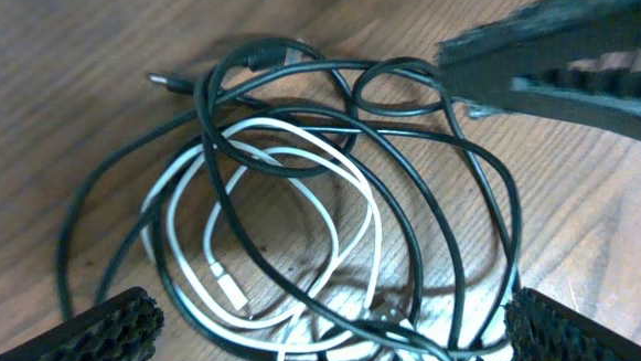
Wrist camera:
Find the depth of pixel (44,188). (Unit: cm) about 17.3 cm
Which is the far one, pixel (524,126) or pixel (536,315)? pixel (524,126)
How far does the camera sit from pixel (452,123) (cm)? about 19.9 cm
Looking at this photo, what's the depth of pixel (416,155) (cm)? about 19.8 cm
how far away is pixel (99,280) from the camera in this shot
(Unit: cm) about 17.1 cm
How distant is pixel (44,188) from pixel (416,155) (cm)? about 18.6 cm
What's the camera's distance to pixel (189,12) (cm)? about 19.1 cm
